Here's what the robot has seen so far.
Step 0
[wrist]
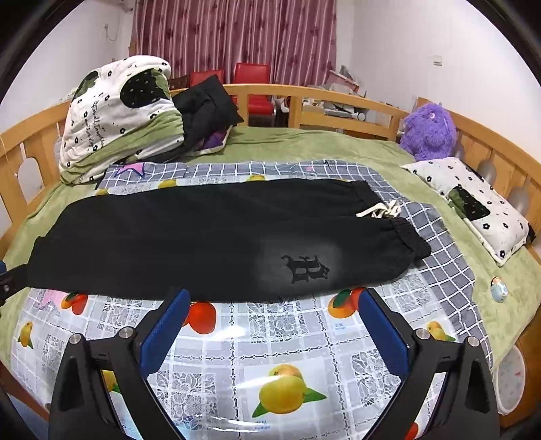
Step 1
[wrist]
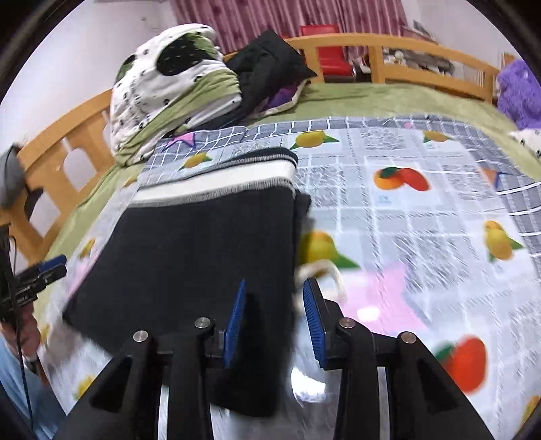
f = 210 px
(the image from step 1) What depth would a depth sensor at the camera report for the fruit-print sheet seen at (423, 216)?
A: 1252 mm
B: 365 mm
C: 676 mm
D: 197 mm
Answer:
D
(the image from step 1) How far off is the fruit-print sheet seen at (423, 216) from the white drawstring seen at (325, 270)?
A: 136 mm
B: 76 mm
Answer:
A
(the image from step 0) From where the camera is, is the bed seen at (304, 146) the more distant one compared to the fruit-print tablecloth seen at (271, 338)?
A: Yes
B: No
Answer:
A
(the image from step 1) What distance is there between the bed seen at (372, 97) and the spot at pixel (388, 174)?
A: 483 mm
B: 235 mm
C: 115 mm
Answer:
A
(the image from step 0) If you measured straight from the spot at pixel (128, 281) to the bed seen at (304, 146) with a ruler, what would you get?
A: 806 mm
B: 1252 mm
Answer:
A
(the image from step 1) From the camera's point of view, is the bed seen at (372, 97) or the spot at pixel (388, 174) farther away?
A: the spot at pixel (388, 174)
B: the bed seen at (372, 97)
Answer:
B
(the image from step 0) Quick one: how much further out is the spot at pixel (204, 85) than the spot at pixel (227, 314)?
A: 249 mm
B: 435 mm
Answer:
B
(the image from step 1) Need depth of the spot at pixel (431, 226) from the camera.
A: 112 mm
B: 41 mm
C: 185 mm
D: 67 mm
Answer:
C
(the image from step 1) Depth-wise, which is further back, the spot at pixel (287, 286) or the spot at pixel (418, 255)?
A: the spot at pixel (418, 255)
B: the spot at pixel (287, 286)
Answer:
A
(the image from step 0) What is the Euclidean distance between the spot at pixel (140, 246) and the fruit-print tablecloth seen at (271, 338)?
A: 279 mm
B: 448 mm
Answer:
A
